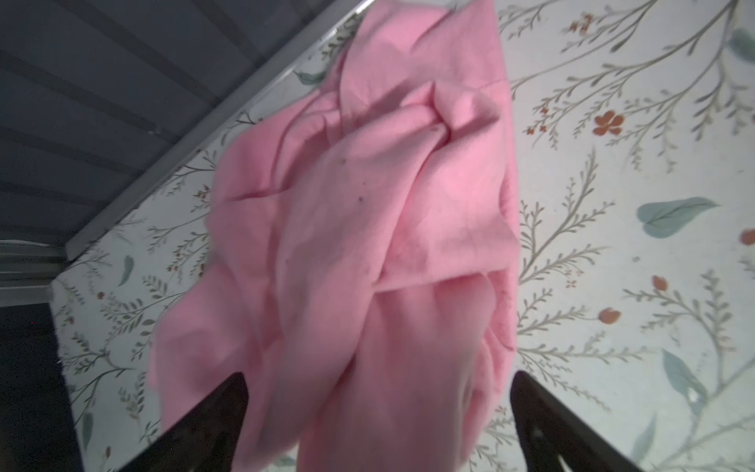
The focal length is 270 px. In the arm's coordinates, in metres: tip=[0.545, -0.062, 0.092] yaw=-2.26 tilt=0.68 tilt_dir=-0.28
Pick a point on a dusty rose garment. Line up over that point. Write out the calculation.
Dusty rose garment: pixel (352, 297)
Going straight down, the gripper lands at: (375, 389)
Error right in the picture: about -0.006 m
Error up in the picture: about 0.030 m
Picture right, in the arm's axes = (cos(yaw), sin(yaw)) = (cos(-2.26), sin(-2.26)) = (-0.636, -0.772)
Picture up, in the arm's axes = (-sin(yaw), cos(yaw)) = (0.772, -0.636)
Move = error right * picture right + error up * picture up = -0.006 * (-0.636, -0.772) + 0.030 * (0.772, -0.636) = (0.027, -0.014) m
Goal = tip + move = (0.545, -0.062) + (0.027, -0.014) = (0.572, -0.076) m
Length of the move = sqrt(0.027^2 + (-0.014)^2) = 0.030 m
Already lined up (within 0.02 m)? 0.030 >= 0.02, so no
